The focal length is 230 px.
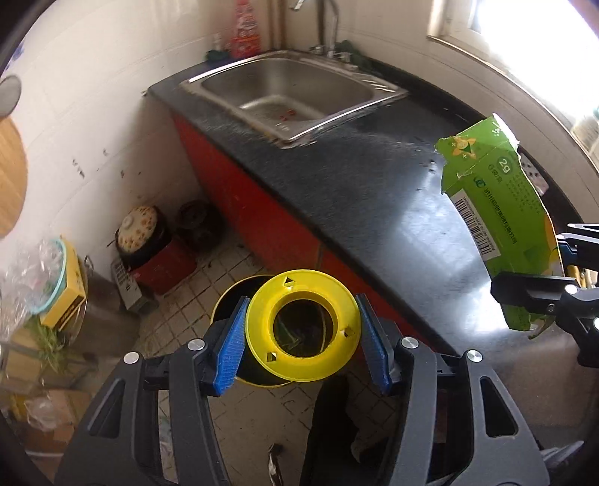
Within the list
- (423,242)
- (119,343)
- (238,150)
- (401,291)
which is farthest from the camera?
(119,343)

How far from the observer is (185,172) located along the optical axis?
0.94 meters

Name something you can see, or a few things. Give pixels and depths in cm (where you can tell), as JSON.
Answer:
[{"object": "steel sink", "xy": [292, 97], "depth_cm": 66.8}, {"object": "metal bin", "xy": [109, 322]}, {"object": "dark burner", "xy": [197, 224], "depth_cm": 93.7}, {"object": "yellow plastic spool", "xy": [305, 325]}, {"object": "black counter", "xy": [356, 187], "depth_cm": 27.6}, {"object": "yellow-rimmed bin", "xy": [228, 299], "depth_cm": 49.4}]

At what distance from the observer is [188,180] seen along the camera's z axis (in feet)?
3.20

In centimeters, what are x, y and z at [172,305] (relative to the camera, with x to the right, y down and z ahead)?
(-61.5, 30.6, 95.4)

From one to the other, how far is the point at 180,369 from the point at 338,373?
3.033 feet

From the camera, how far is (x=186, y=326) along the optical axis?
90.9 centimetres

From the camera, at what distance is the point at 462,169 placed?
0.09 meters

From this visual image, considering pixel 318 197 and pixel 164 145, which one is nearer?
pixel 318 197

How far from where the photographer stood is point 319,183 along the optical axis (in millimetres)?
279

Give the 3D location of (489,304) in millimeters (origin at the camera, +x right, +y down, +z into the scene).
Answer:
(225, 74, 198)

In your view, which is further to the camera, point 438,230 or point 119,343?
point 119,343

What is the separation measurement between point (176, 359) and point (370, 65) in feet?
2.44

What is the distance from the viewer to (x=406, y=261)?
227 mm

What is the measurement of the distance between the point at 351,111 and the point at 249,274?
850 millimetres

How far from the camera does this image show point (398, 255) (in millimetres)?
230

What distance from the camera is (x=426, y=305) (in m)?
0.20

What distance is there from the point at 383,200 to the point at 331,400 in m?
0.75
